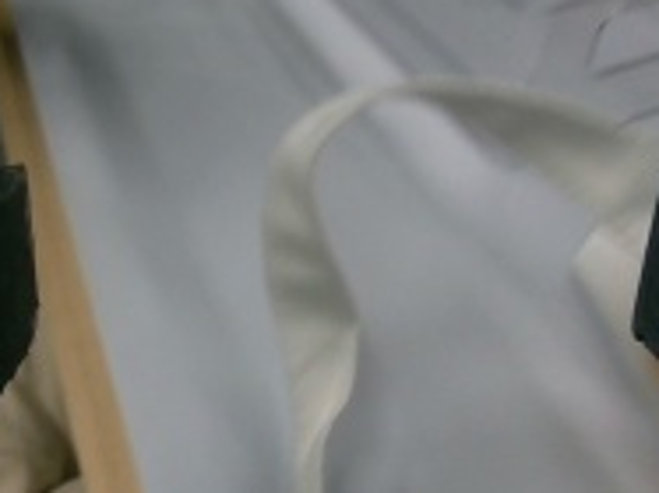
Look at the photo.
Query: how far the strap near column 533, row 128 from point column 192, row 286
1. 15.4 cm
2. 33.2 cm
3. 22.7 cm
Result: 1
Query: If I'm looking through this camera, how far away is point column 396, row 89?
1. 17.8 cm
2. 34.6 cm
Result: 1
Query: Compute the norm of the vector from point column 396, row 89 to point column 614, row 8.
1. 22.5 cm
2. 11.1 cm
3. 15.8 cm
4. 7.8 cm
Result: 3
Query: From where this photo was taken, how far away is the strap near column 533, row 128?
1. 9.3 cm
2. 35.3 cm
3. 18.1 cm
4. 68.7 cm
Result: 3
Query: Out of point column 385, row 22 and point column 614, row 8, which is closer in?
1. point column 614, row 8
2. point column 385, row 22
Result: 1
Query: Verify: point column 107, row 378 has smaller depth from the camera than point column 15, row 107.
1. No
2. Yes
Result: 2
Query: Estimate depth: point column 86, row 343.
1. 27.2 cm
2. 13.3 cm
Result: 1
